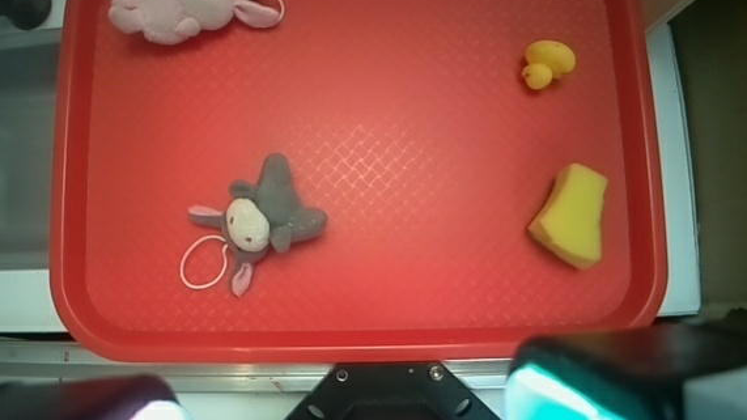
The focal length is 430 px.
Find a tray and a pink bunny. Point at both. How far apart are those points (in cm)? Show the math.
Tray: at (387, 327), depth ≈ 28.3 cm
Pink bunny: at (181, 4), depth ≈ 27.0 cm
Gap in the image plane ≈ 24.9 cm
Depth gap = 28.3 - 27.0 = 1.3 cm
Straight-line distance = √(gap in the image plane² + depth gap²) = √(24.9² + 1.3²) = 24.9 cm
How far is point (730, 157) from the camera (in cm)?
26.9
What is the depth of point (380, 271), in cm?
28.5
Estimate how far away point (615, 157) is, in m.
0.295
